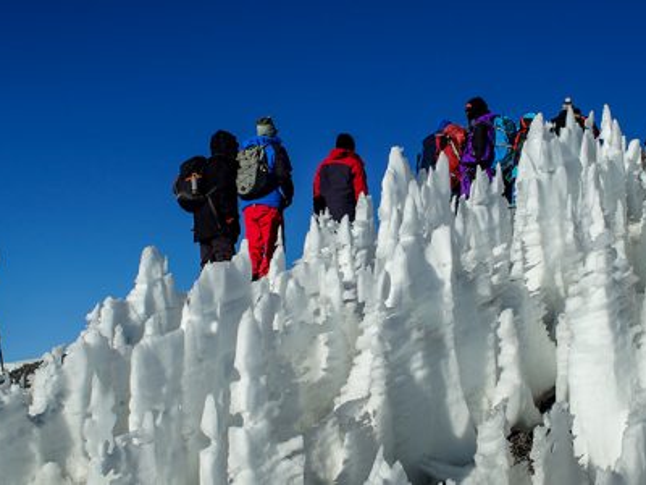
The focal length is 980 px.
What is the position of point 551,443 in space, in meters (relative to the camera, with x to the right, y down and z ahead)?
(0.96, 0.84, 4.09)

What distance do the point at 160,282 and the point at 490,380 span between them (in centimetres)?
186

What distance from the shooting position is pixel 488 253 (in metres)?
6.33

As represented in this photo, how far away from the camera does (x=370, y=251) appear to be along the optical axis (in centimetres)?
742

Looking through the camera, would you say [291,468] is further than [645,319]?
No

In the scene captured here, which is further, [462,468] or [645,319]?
[645,319]

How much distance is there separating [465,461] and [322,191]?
26.8ft

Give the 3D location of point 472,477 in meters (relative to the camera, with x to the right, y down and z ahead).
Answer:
(0.63, 0.99, 4.10)

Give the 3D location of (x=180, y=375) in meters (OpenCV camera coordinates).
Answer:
(-0.62, 0.58, 4.29)

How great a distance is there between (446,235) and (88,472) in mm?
2191

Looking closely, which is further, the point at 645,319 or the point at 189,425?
the point at 645,319

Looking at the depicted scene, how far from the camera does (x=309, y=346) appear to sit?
16.8 feet

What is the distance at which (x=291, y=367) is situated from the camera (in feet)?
15.5

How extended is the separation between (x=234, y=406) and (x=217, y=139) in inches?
352

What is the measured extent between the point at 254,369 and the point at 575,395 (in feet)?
5.81

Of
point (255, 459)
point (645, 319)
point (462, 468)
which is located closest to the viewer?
point (255, 459)

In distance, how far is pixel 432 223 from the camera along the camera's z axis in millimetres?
6363

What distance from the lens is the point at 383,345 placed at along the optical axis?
4834 mm

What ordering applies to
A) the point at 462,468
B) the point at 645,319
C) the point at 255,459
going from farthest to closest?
the point at 645,319 → the point at 462,468 → the point at 255,459

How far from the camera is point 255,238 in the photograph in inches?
496

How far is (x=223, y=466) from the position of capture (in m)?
3.98

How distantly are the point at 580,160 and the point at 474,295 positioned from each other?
3255 mm

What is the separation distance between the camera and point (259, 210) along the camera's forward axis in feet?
41.3
